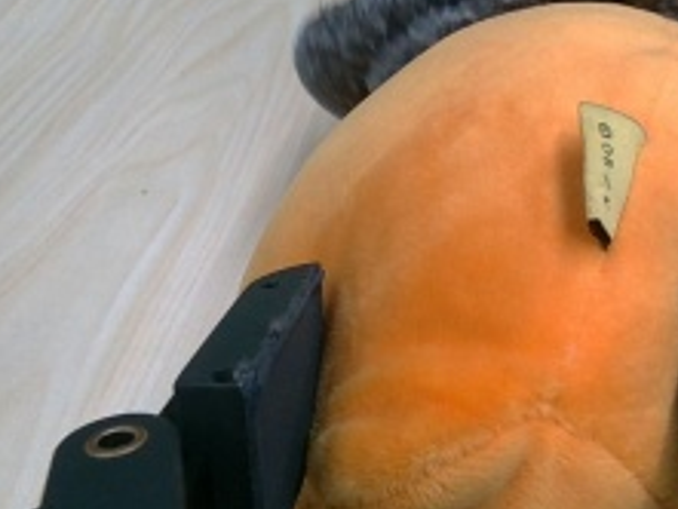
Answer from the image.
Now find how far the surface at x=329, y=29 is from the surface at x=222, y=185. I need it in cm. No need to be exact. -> 9 cm.
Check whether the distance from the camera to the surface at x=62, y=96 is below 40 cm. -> Yes.
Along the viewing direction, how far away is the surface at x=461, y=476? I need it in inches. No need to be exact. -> 3 in.
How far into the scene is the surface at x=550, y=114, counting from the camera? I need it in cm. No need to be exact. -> 9 cm.
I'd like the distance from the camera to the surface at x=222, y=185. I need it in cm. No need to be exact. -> 24 cm.
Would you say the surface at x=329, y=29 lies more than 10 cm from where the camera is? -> Yes.
